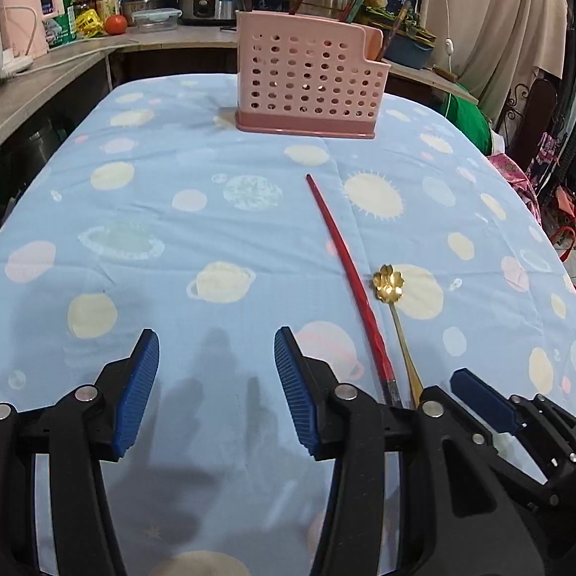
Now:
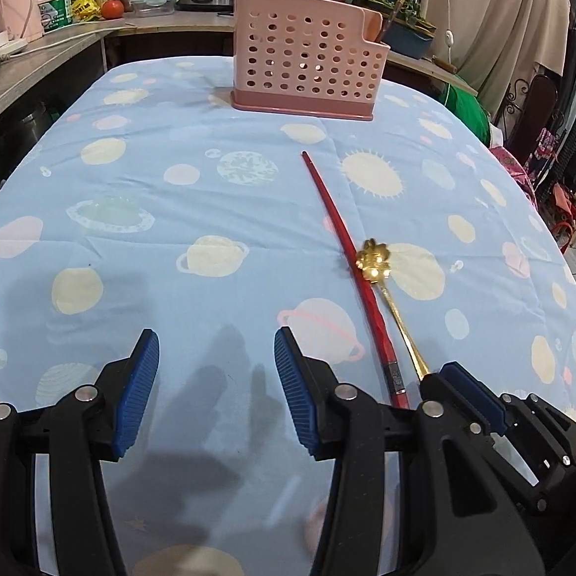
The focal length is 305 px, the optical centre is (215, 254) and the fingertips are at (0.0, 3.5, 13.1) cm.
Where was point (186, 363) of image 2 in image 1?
[192, 383]
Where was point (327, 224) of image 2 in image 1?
[330, 248]
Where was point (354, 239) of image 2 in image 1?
[355, 262]
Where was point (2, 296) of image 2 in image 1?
[18, 319]
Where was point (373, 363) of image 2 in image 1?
[372, 381]
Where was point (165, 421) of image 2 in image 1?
[170, 434]
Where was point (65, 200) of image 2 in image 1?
[76, 225]
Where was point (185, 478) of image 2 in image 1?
[187, 484]
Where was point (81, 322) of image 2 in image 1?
[96, 346]
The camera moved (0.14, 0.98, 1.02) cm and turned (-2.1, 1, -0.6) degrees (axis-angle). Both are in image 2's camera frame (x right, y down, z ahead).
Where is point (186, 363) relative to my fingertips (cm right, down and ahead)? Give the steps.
Match in image 1: (192, 383)
Lens distortion: small
Without the rotation = (192, 383) rotated by (2.1, -1, 0.6) degrees = (186, 370)
Disparity in y = 370 - 363 = 7 px, too small to triangulate
Estimated depth: about 14.9 cm
Right of the camera: about -1.5 cm
Down from the camera: about 5.6 cm
From the fingertips = (right, down, depth) - fingertips = (-1.5, 5.6, 14.9) - (0.0, 3.5, 13.1) = (-1.5, 2.1, 1.8) cm
Would closing now pinch that exact spot? no
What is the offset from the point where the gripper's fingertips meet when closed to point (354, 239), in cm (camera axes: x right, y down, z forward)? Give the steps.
Match in image 1: (355, 262)
Lens distortion: too large to triangulate
Estimated depth: about 20.3 cm
Right of the camera: about 10.0 cm
Down from the camera: about -1.1 cm
From the fingertips = (right, down, depth) - fingertips = (10.0, -1.1, 20.3) - (0.0, 3.5, 13.1) = (10.0, -4.6, 7.2) cm
Would closing now pinch that exact spot? no
